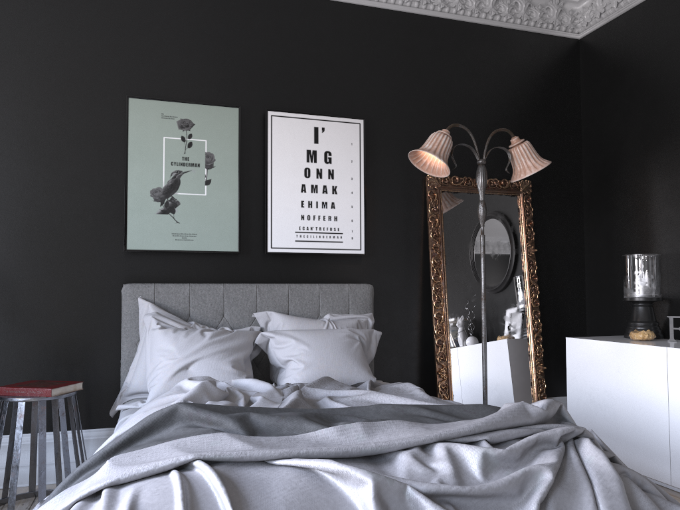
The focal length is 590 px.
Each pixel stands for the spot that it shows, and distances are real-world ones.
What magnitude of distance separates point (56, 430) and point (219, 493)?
2365 millimetres

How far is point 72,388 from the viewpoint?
3.35 meters

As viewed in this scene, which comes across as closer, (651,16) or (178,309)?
(178,309)

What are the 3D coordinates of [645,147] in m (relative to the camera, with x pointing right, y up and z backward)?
(2.40, 0.93, -4.62)

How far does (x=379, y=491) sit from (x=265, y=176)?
300 cm

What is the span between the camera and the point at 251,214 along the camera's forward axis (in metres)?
4.34

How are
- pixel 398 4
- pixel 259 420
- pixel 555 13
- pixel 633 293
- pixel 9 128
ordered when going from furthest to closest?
pixel 555 13 > pixel 398 4 > pixel 633 293 > pixel 9 128 > pixel 259 420

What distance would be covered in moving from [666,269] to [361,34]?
2.96 m

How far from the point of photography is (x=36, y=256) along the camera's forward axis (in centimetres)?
388

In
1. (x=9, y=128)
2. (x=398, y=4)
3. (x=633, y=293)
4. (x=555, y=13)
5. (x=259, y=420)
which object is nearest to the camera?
(x=259, y=420)

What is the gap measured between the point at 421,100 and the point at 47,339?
332 cm

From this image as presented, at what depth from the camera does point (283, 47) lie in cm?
448

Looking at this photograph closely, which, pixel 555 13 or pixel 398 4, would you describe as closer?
pixel 398 4

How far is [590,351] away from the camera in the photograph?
14.0 feet

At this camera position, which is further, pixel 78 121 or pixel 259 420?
pixel 78 121

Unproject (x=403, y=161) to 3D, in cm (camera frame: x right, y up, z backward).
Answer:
(51, 85, -474)

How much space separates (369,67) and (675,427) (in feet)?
10.9

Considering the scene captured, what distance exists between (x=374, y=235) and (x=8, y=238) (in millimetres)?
2559

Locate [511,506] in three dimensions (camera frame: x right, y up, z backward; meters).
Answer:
(0.54, -0.75, -1.84)

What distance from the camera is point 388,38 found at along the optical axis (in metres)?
4.75

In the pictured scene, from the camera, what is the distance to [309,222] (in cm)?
442

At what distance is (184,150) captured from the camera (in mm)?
4163

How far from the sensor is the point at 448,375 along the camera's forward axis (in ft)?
15.0
